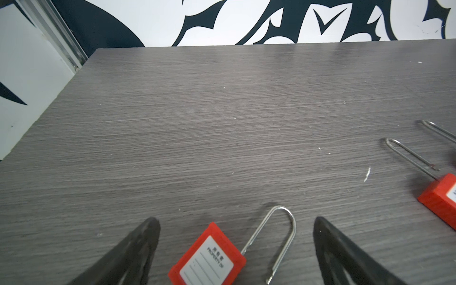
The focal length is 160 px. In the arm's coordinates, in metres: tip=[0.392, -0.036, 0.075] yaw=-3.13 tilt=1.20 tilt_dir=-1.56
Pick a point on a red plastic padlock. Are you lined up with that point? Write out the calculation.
Red plastic padlock: at (209, 256)
Where the gripper would land if lowered vertically: (232, 244)
Gap right in the picture ≈ -0.017 m
Gap up in the picture ≈ -0.008 m
Picture right, in the arm's axes = (cos(yaw), sin(yaw)) = (cos(-3.13), sin(-3.13)) = (-1.000, -0.012)
Picture up, in the arm's axes = (-sin(yaw), cos(yaw)) = (0.012, -1.000)
Move = gap right × picture right + gap up × picture up = -0.017 × (-1.000, -0.012) + (-0.008) × (0.012, -1.000) = (0.017, 0.008) m
New position = tip + move = (0.392, -0.036) + (0.017, 0.008) = (0.409, -0.028) m
Length of the move = √(0.017² + 0.008²) = 0.019 m
Lined up (within 0.02 m)? 0.019 < 0.02, so yes
